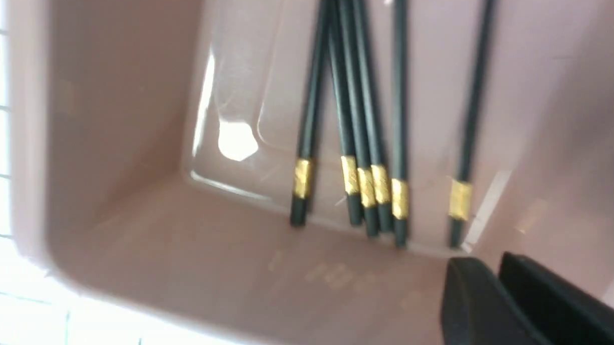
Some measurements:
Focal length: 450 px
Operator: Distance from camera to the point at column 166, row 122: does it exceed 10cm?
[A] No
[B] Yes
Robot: B
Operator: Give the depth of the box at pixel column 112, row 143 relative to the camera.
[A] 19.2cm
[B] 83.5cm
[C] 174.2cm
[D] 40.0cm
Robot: A
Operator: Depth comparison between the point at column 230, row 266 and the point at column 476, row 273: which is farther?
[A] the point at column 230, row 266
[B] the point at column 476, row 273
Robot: A
